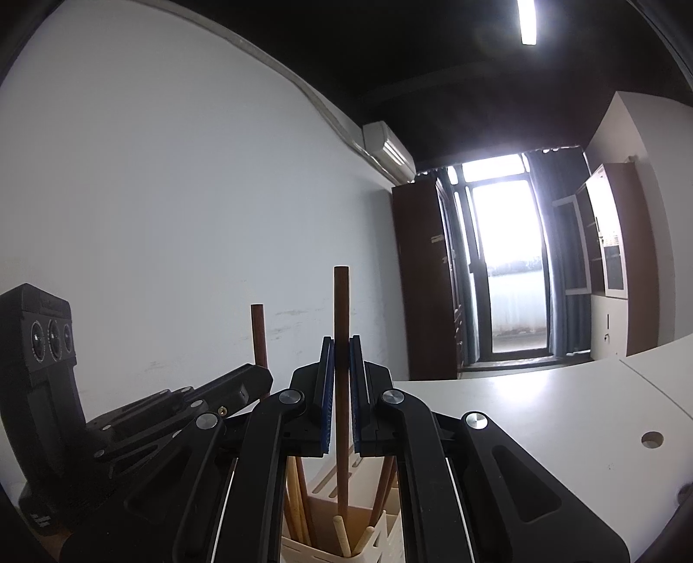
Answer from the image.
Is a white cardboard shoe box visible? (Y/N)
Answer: N.
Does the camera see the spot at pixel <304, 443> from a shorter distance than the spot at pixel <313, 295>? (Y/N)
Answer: Y.
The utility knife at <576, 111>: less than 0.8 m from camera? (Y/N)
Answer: No utility knife in view.
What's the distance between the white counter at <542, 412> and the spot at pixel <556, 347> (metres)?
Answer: 2.45 m.
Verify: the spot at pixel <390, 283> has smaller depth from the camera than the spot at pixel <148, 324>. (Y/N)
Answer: N.
